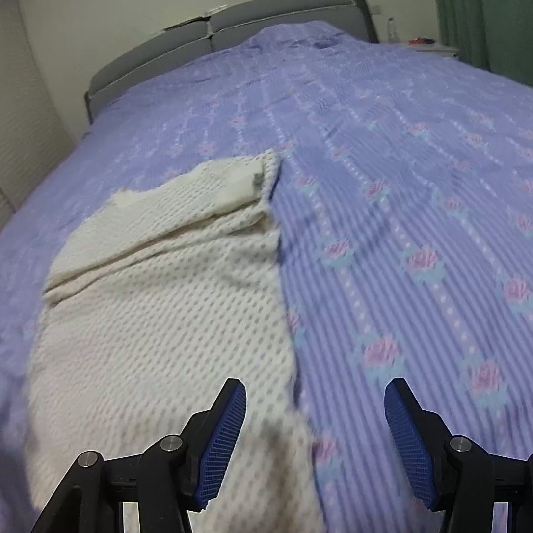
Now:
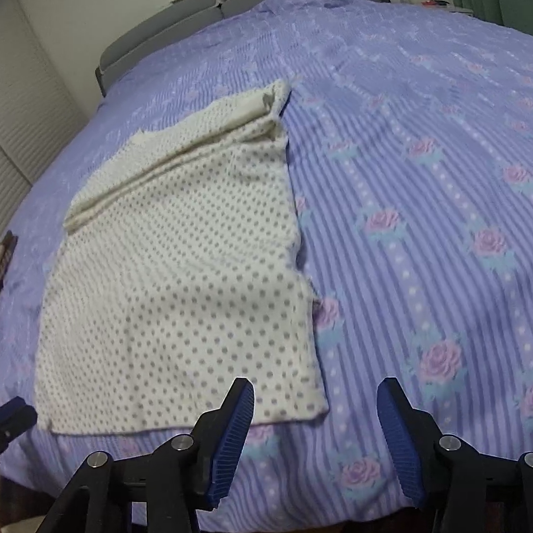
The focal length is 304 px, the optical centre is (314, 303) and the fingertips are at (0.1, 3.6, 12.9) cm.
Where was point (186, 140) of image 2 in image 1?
[170, 221]
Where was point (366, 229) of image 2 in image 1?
[364, 363]
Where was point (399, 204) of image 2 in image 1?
[398, 332]
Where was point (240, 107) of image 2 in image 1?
[228, 186]
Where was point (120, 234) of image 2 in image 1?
[104, 323]
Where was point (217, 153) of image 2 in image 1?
[203, 246]
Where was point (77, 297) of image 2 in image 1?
[62, 383]
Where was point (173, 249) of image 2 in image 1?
[162, 356]
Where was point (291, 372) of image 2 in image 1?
[291, 504]
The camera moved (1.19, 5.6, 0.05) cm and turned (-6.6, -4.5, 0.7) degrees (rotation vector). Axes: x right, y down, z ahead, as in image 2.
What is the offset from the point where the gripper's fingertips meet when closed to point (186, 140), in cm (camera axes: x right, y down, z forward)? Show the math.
In image 1: (170, 221)
Lens distortion: too large to triangulate
Depth by eye ≈ 25.0 cm
Right of the camera ≈ -12.7 cm
Down from the camera ≈ -16.2 cm
Offset = (right, down, depth) − fingertips = (-12.7, -16.2, 25.0) − (0.1, 3.6, 12.9) = (-12.8, -19.8, 12.1) cm
Would closing now pinch that exact spot? no
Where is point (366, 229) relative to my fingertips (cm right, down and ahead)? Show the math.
In image 1: (364, 363)
Lens distortion: small
Corrected for the turn = (364, 363) rotated by (6.6, 4.5, -0.7) degrees = (388, 327)
Shift in y = 327 − 229 = 98 px
Pixels from centre = 327 − 303 = 24 px
Depth = (focal length × move down − pixels from centre × move ahead) ÷ shift = (304 × 5.6 − 24 × 0.05) ÷ 98 = (1702.4 − 1.2) ÷ 98 = 1701.2 ÷ 98 = 17.4 cm
Right of the camera ≈ 3.1 cm
Down from the camera ≈ -4.4 cm
Offset = (right, down, depth) − fingertips = (3.1, -4.4, 17.4) − (0.1, 3.6, 12.9) = (3.0, -8.0, 4.5) cm
Would closing now pinch that exact spot? no
